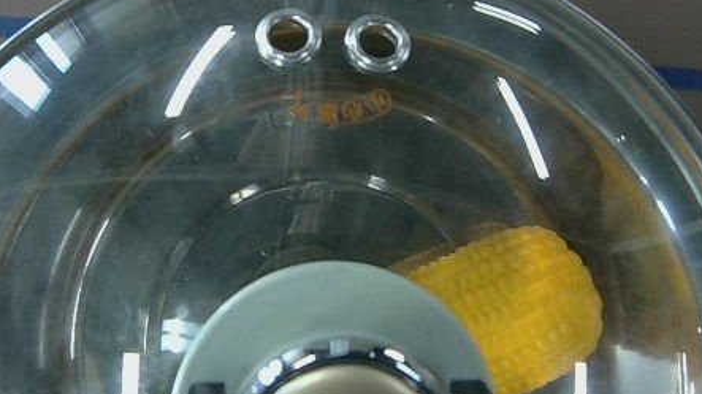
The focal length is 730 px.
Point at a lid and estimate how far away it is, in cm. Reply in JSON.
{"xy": [240, 111], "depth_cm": 23.6}
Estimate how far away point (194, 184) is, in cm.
24.6
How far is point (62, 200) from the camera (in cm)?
22.1
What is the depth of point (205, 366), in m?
0.154
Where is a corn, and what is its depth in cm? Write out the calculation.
Location: (522, 293)
Opposite edges: (476, 243), (568, 369)
Apparent span = √((568 − 476)² + (369 − 243)²) = 156 px
True span ≈ 4.7 cm
Distance from the camera = focal length × true span ÷ apparent span = 730 × 4.7 ÷ 156 = 22.0 cm
